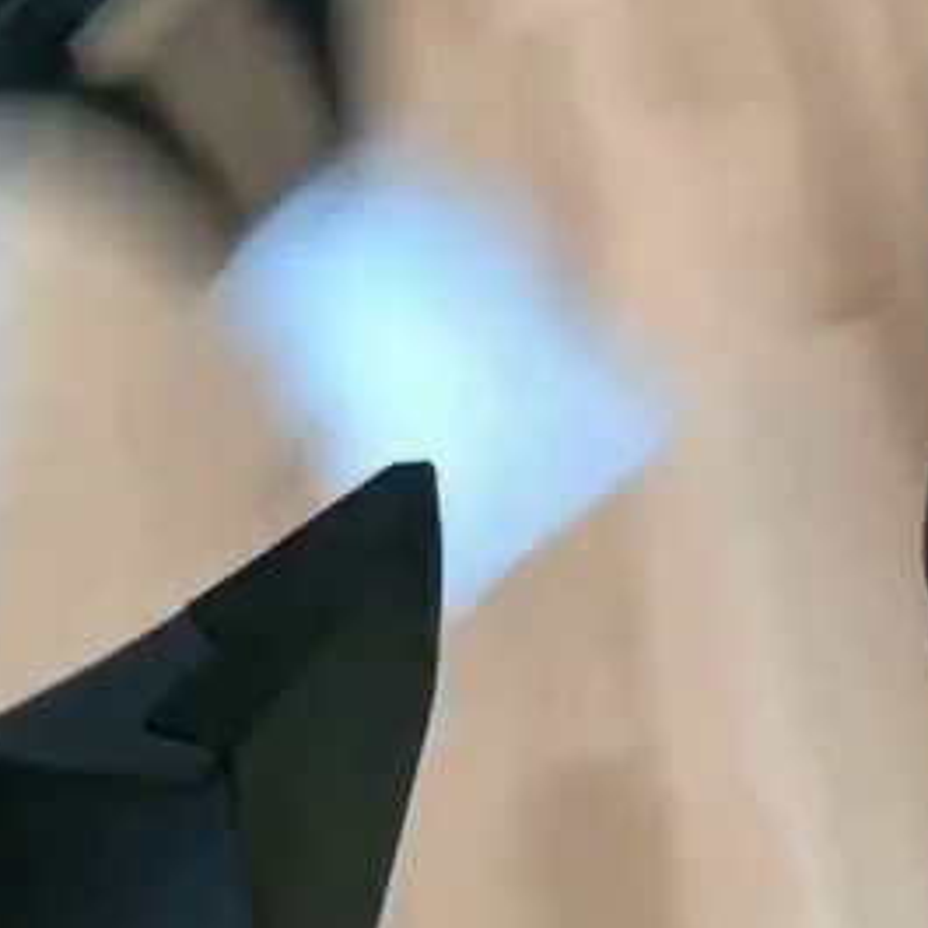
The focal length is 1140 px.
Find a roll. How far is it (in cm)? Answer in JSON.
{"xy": [432, 376], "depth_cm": 41.7}
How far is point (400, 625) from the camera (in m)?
0.086
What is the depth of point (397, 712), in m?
0.086
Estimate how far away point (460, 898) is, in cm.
34.8
